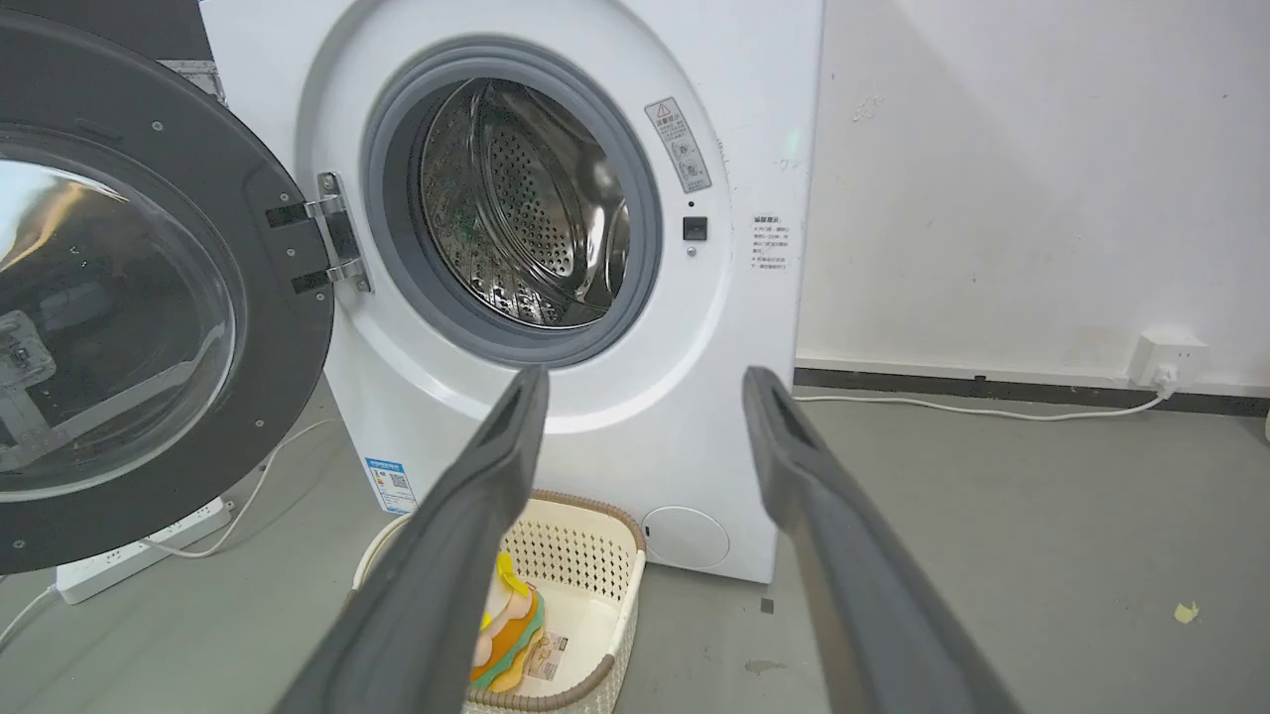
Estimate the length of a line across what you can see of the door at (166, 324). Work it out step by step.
Actual size ≈ 44.1 cm
Endpoints: (166, 65), (166, 525)
Size in the image = 525 − 65 = 460 px
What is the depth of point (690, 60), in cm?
37.5
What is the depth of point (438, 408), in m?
0.630
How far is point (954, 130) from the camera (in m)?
0.787
